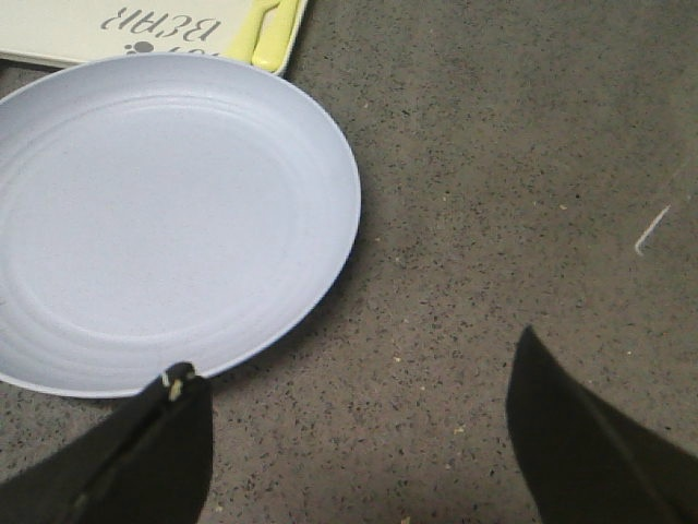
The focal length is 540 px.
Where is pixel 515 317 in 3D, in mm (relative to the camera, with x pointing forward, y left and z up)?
(289, -91, -36)

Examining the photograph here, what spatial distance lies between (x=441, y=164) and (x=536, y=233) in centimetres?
7.4

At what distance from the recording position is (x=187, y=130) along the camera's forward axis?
1.126ft

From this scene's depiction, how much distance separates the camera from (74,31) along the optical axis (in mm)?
397

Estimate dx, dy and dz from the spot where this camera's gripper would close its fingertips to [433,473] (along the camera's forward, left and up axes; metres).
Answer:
(0.126, -0.036, -0.068)

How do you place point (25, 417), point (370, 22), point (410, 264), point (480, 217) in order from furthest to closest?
point (370, 22)
point (480, 217)
point (410, 264)
point (25, 417)

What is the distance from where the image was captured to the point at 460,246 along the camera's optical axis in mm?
313

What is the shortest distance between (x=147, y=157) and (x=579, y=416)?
304mm

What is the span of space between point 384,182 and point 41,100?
21.3 centimetres

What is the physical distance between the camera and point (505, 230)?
0.32m

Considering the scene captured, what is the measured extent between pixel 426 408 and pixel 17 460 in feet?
0.61

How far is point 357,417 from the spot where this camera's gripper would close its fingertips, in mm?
146

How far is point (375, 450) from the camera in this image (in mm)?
246

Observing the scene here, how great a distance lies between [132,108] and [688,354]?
353 millimetres

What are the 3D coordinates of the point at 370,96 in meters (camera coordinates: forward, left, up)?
(0.382, -0.018, 0.108)

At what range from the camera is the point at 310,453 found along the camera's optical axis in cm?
24.5

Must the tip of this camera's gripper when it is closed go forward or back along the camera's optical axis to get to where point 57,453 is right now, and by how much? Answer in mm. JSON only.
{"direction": "back", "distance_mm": 37}

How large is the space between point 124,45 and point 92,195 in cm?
14.1

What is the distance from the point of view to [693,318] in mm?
295

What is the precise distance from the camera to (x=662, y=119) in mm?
385

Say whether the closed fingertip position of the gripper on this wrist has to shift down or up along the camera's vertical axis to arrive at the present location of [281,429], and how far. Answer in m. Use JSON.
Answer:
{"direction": "down", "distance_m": 0.052}

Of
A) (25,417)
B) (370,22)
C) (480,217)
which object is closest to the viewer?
(25,417)

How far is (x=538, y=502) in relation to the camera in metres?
0.10

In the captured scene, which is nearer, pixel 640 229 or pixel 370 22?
pixel 640 229

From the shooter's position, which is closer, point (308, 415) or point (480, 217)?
point (308, 415)

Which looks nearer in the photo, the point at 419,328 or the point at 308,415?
the point at 308,415

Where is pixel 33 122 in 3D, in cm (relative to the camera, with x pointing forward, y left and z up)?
(32.5, 18.7, 7.6)
